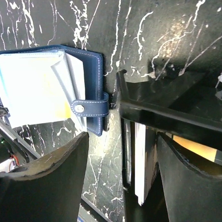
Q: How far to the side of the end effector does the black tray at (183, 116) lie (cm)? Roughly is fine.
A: 3 cm to the right
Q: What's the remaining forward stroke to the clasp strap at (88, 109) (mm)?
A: around 49 mm
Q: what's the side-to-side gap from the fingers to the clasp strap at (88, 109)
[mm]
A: 37 mm to the left
